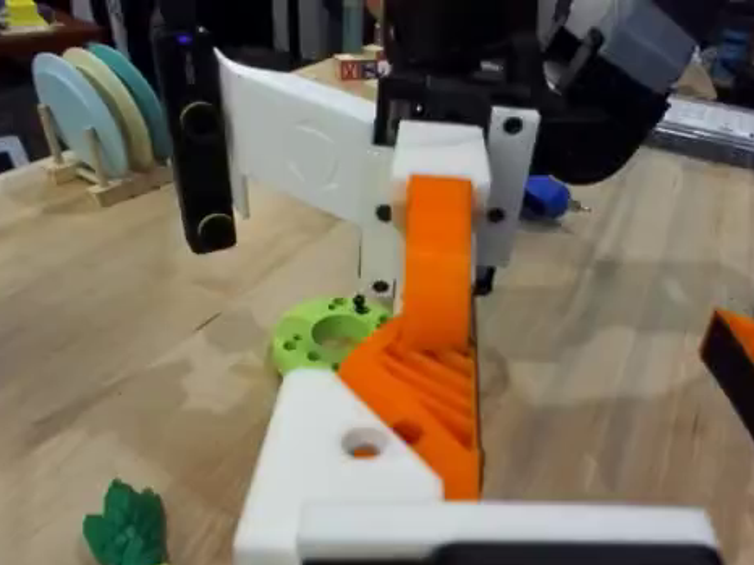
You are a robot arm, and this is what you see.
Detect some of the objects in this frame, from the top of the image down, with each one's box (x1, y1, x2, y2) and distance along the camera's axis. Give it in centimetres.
1. light blue plate: [89, 44, 172, 160]; 53.9 cm
2. yellow plate: [63, 47, 154, 170]; 51.9 cm
3. light blue plate: [32, 53, 128, 178]; 50.4 cm
4. blue screwdriver: [521, 175, 591, 220]; 57.4 cm
5. green plastic ring: [267, 296, 392, 376]; 41.2 cm

